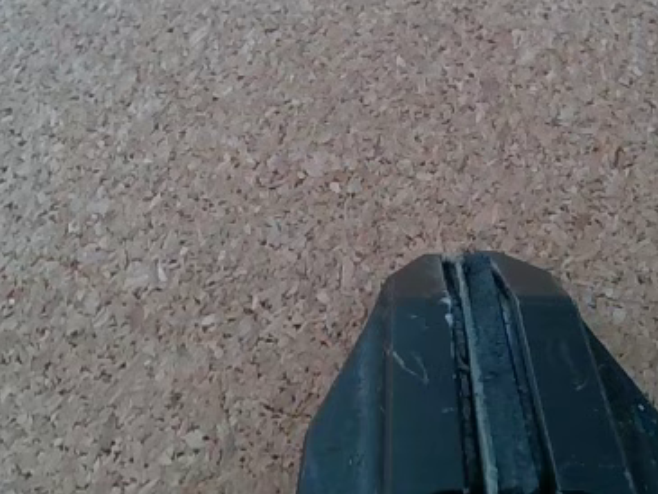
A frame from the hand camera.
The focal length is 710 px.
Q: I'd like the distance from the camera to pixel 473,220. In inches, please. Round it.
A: Approximately 4 inches.
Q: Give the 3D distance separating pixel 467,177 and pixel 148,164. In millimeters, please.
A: Approximately 54 millimeters.
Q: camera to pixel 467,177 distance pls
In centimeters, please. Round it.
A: Approximately 11 centimeters.
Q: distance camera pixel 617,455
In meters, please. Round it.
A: Approximately 0.06 meters.
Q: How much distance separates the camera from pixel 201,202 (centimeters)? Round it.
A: Approximately 12 centimeters.
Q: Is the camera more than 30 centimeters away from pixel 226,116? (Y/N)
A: N.
